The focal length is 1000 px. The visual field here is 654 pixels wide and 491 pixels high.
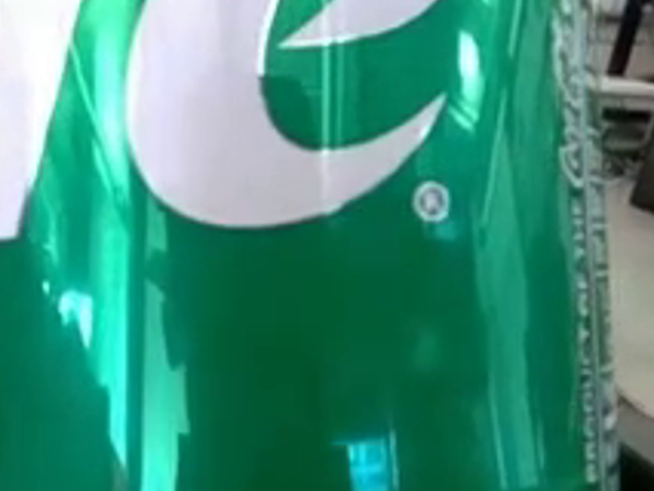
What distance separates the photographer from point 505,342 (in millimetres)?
76

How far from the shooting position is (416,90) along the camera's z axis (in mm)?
73

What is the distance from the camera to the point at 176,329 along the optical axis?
2.73 inches

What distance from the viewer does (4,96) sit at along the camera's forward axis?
2.80 inches

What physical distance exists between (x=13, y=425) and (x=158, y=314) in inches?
0.56

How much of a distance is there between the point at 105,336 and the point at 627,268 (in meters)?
3.297

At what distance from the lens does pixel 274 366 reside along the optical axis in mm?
70

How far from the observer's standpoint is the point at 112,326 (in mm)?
69

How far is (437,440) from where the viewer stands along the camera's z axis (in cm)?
7.3

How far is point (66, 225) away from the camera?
70 millimetres

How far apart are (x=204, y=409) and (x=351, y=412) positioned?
0.034 ft

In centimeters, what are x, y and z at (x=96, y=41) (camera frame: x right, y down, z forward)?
(-1.6, -1.5, 7.0)

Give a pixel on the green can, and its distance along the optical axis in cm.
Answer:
(247, 256), 7.0 cm

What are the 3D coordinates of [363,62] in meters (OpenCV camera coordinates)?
(0.002, -0.013, 0.071)
